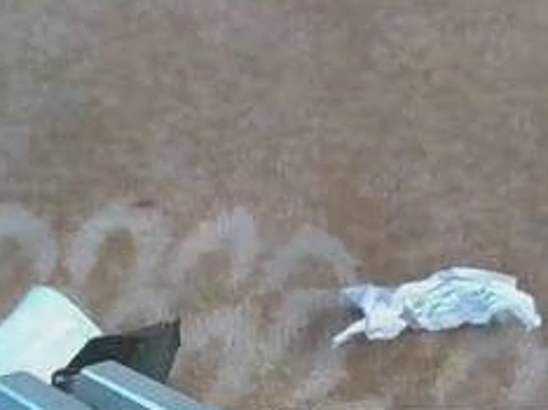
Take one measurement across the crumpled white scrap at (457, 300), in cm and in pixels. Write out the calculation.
Actual span ≈ 6.8 cm
Opposite edges: (357, 308), (529, 295)
Span in the image = sqrt((529 - 357)^2 + (308 - 295)^2) = 172 px
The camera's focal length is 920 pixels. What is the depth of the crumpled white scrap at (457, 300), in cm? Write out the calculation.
Distance = focal length * actual span / span in the image = 920 * 6.8 / 172 = 36.4 cm
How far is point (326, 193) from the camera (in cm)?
42.7
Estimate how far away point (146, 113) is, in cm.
46.7
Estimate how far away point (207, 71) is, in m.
0.50
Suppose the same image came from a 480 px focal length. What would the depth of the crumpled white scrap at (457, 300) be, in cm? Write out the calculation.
Distance = focal length * actual span / span in the image = 480 * 6.8 / 172 = 19.0 cm
